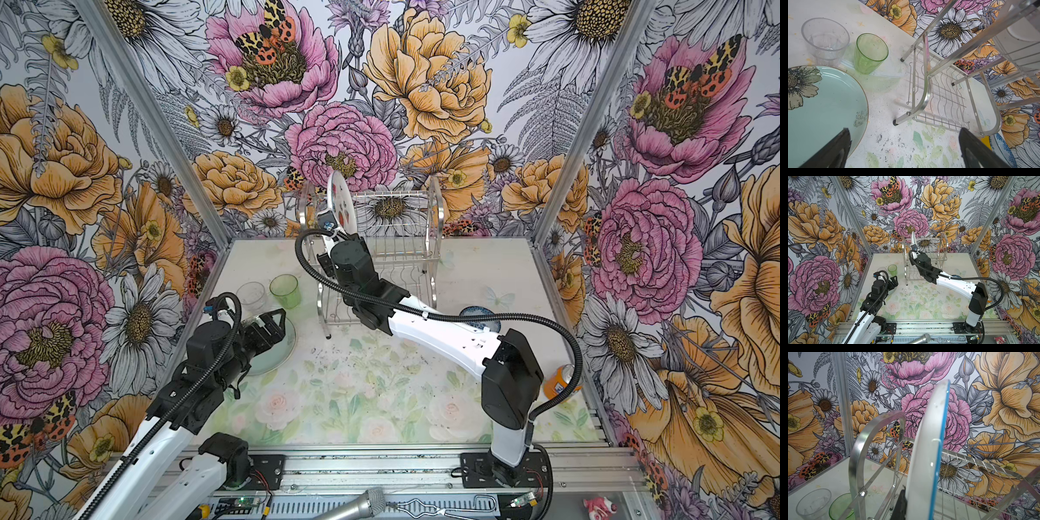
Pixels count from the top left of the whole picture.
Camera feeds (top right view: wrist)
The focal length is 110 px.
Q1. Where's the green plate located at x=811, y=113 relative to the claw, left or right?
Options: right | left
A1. left

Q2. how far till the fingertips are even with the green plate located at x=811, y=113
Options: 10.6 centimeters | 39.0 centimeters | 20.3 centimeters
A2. 10.6 centimeters

